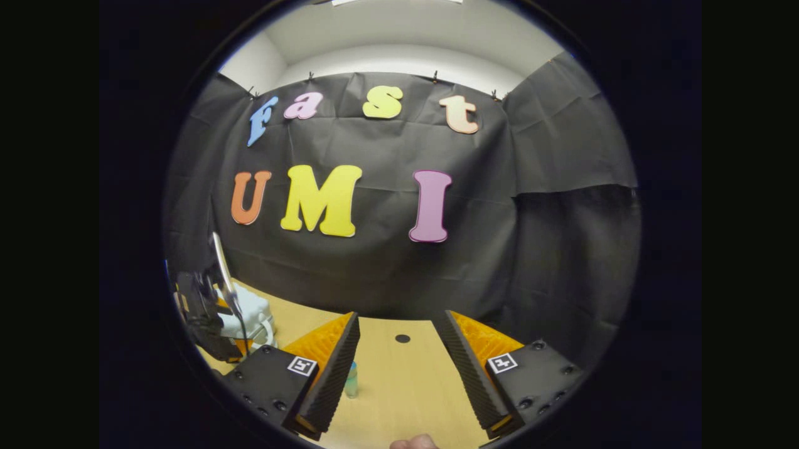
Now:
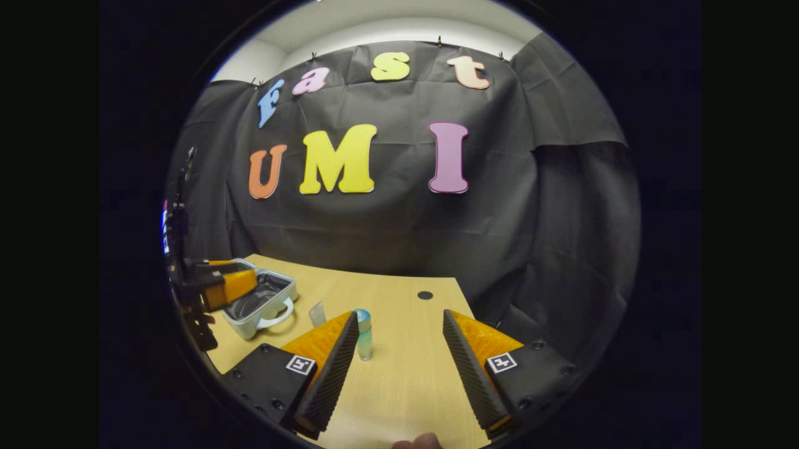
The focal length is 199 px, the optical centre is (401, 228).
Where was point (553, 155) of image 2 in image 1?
[534, 201]
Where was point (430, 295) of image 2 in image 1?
[408, 339]
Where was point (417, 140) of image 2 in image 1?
[401, 187]
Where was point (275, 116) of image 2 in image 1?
[263, 138]
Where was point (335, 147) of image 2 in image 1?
[319, 186]
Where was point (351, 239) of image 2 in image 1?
[330, 281]
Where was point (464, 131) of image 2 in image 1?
[448, 180]
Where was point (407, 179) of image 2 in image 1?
[388, 226]
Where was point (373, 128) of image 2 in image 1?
[358, 171]
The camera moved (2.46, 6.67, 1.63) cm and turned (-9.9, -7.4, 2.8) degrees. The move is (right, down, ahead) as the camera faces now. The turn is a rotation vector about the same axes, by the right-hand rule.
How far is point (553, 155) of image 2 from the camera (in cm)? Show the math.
Same point in image 1: (534, 201)
Lens distortion: too large to triangulate
Depth ≈ 60.9 cm
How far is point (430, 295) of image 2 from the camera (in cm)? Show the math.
Same point in image 1: (408, 339)
Lens distortion: too large to triangulate
Depth ≈ 64.1 cm
